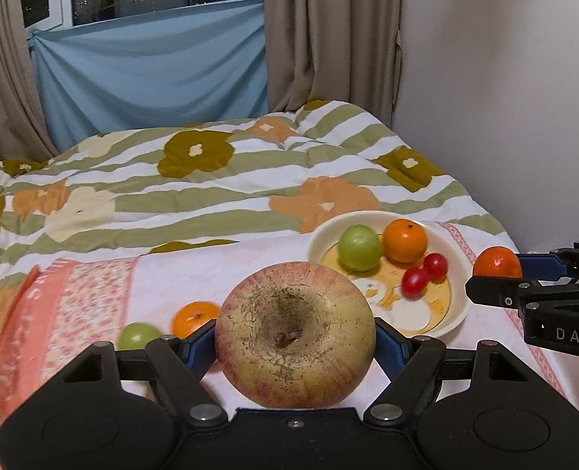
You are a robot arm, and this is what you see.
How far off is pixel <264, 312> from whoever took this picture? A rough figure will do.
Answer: 12 centimetres.
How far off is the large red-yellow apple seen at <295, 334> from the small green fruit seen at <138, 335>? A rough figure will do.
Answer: 18 centimetres.
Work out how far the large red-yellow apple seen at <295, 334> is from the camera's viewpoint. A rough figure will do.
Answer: 12 centimetres.
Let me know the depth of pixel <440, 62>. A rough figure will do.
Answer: 99 centimetres.
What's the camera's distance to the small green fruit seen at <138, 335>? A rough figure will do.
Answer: 23 centimetres.
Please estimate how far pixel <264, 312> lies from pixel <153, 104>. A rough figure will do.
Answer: 149 centimetres.
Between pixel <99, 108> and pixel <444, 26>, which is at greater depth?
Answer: Pixel <99, 108>.
